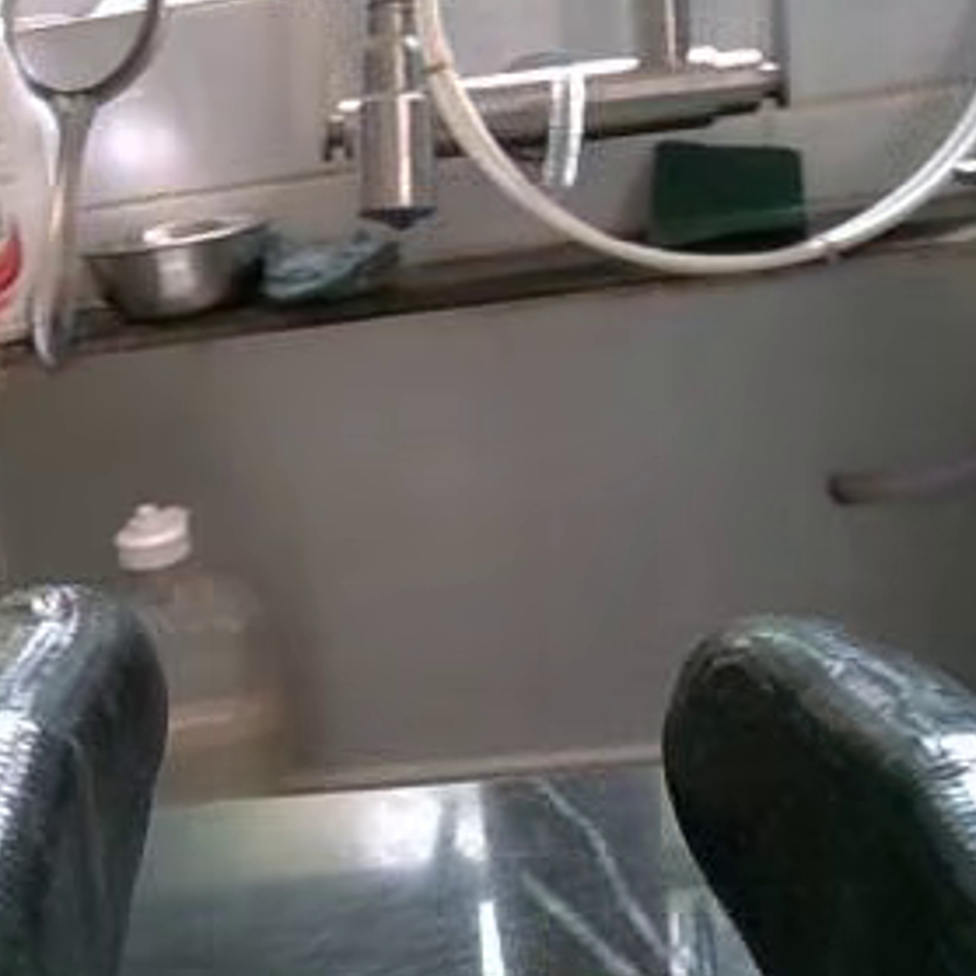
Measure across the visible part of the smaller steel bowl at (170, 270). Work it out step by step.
Physical span ≈ 7.0 cm
Edges: (103, 284), (265, 252)
Apparent span = √((265 − 103)² + (284 − 252)²) = 165 px
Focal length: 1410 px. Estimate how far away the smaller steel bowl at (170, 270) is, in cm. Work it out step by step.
Distance from the camera = focal length × physical span ÷ apparent span = 1410 × 7.0 ÷ 165 = 59.8 cm
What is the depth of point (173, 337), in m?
0.598
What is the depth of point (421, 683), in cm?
64.3
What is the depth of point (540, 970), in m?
0.153
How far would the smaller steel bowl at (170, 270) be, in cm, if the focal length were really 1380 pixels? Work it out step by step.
Distance from the camera = focal length × physical span ÷ apparent span = 1380 × 7.0 ÷ 165 = 58.5 cm
